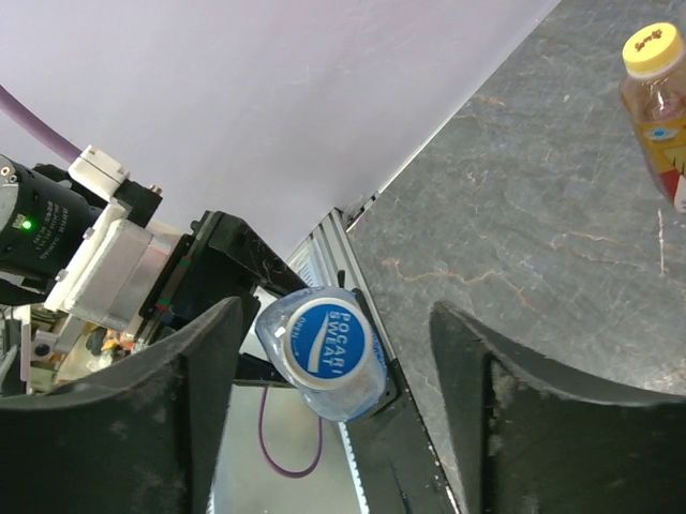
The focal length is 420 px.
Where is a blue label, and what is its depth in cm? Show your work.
Location: (327, 336)
Edges: (327, 304), (327, 378)
Size in pixels = 378 - 304 = 74 px
Physical size ≈ 2.4 cm
Depth = focal length · physical size / size in pixels = 420 · 2.4 / 74 = 13.6 cm
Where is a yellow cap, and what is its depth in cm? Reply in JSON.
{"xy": [654, 48], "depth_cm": 26.7}
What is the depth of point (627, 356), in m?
0.372
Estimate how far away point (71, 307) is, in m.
0.157
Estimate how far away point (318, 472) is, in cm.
59.0
